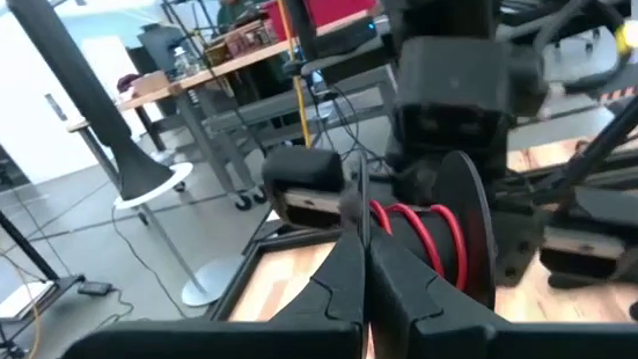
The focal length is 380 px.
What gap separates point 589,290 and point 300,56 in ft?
2.704

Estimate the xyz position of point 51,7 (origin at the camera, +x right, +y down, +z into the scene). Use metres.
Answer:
(-1.091, -0.702, 1.557)

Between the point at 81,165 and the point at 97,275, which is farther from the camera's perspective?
the point at 81,165

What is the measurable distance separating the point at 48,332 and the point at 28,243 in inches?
24.26

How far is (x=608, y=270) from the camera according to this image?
0.182m

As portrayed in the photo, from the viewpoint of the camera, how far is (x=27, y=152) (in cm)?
467.1

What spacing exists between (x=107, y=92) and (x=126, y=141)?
0.233 meters

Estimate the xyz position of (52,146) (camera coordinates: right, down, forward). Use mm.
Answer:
(-3333, -413, 4773)

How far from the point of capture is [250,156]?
303.3 centimetres

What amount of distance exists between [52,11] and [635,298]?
2.012 metres

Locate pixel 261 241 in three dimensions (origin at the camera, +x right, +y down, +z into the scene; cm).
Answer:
(-10.7, 11.5, 70.2)

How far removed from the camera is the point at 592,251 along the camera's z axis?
17.5 centimetres

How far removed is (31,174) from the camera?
4750 mm

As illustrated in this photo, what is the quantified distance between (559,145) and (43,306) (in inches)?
108.34

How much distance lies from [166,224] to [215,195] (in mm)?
455

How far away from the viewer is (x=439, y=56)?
16.4 cm

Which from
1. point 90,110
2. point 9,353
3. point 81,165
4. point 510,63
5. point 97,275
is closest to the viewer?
point 510,63

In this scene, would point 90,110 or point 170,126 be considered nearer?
point 90,110

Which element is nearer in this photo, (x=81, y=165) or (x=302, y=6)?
(x=302, y=6)

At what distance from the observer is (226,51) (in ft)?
7.697

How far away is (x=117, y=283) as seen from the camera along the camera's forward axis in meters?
2.463

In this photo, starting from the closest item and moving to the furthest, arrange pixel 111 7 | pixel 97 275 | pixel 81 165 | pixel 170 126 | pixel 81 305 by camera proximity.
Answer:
pixel 81 305 → pixel 97 275 → pixel 170 126 → pixel 111 7 → pixel 81 165

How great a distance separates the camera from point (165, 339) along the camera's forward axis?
34 millimetres
